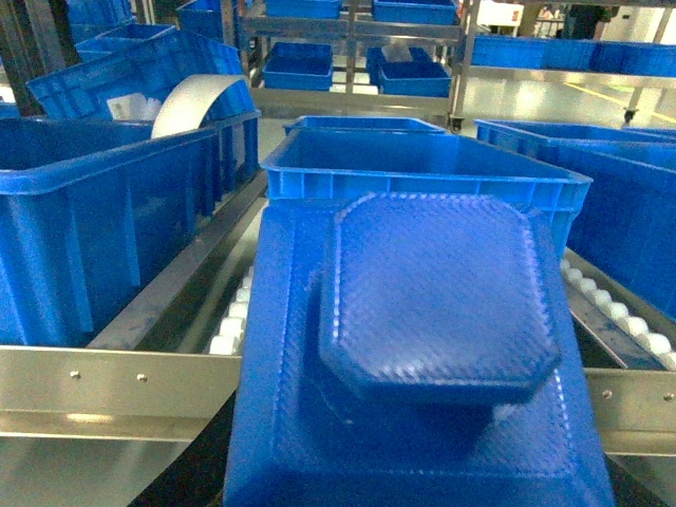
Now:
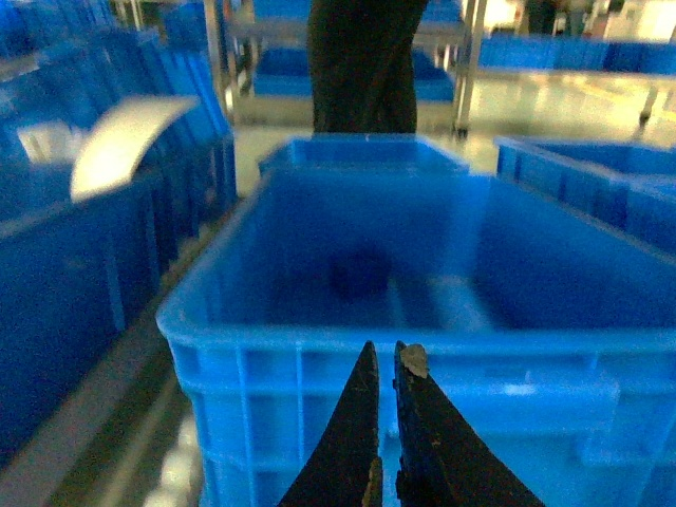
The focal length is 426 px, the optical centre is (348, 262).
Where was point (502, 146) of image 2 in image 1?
[479, 125]
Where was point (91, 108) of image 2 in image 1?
[163, 83]
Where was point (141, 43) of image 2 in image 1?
[197, 34]
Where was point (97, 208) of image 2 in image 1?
[184, 142]
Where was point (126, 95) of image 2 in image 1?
[189, 74]
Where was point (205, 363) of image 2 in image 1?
[284, 186]
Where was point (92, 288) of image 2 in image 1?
[178, 198]
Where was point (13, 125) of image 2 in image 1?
[103, 94]
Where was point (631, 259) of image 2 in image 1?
[530, 168]
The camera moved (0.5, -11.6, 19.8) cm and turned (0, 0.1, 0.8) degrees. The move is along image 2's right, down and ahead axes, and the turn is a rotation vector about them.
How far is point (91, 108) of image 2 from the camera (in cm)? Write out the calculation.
In image 1: (163, 83)
Lens distortion: small
With the camera's turn undone = (163, 83) rotated by (0, -0.1, -0.8) degrees = (160, 85)
Shift in x = 160 - 91 = 69 px
Pixels from centre = 160 - 348 = -188 px
Depth = (focal length · move right - pixels from centre · move ahead) / shift = (426 · 0.5 - (-188) · 19.8) / 69 = (213 - (-3722.4)) / 69 = 3935.4 / 69 = 57.0 cm
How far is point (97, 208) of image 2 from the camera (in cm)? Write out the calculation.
In image 1: (184, 142)
Lens distortion: small
With the camera's turn undone = (184, 142) rotated by (0, -0.1, -0.8) degrees = (181, 144)
Shift in x = 181 - 97 = 84 px
Pixels from centre = 181 - 348 = -167 px
Depth = (focal length · move right - pixels from centre · move ahead) / shift = (426 · 0.5 - (-167) · 19.8) / 84 = (213 - (-3306.6)) / 84 = 3519.6 / 84 = 41.9 cm
